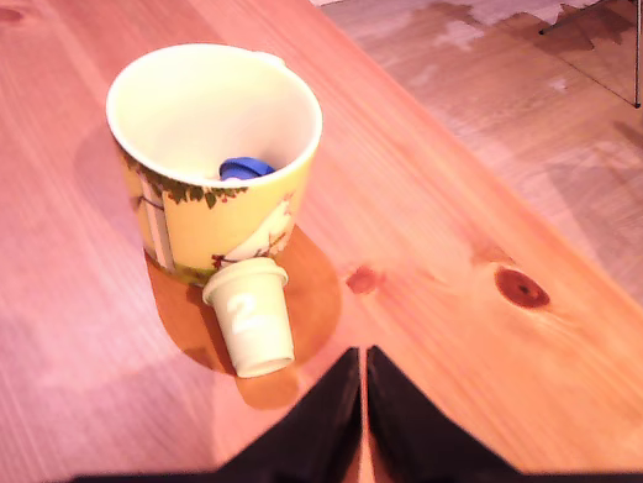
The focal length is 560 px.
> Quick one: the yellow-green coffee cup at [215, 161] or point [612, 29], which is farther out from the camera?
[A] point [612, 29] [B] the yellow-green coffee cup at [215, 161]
[A]
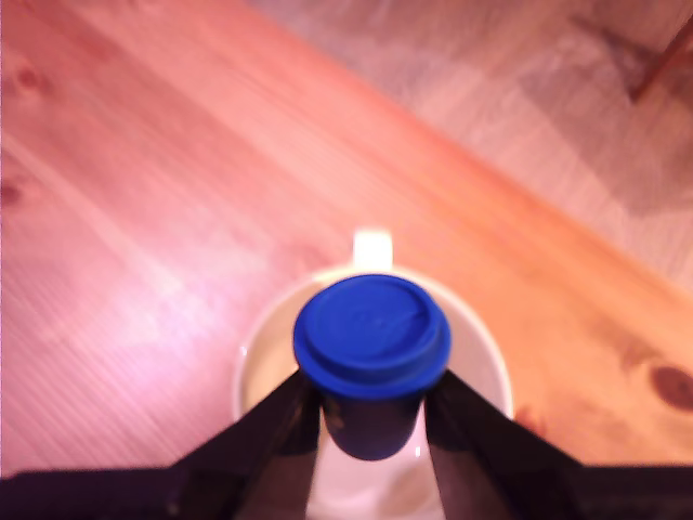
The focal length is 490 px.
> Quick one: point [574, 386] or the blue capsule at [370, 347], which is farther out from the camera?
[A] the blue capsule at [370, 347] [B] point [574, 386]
[B]
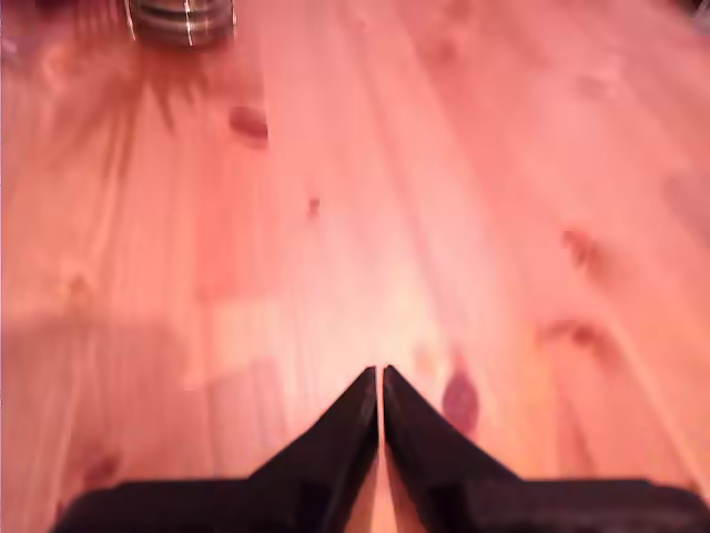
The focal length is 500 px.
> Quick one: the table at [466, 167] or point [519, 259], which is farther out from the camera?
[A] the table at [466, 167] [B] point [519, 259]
[A]
